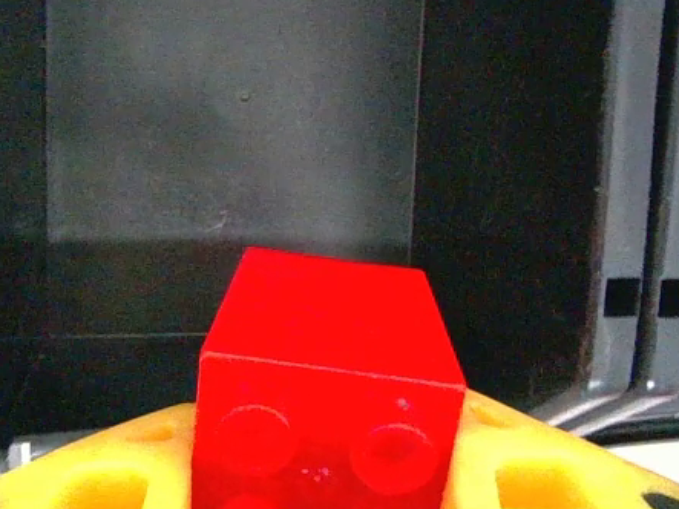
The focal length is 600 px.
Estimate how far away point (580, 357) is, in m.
0.10
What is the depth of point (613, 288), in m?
0.10
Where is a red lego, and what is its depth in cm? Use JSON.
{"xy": [331, 391], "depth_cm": 7.1}
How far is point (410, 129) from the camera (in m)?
0.17
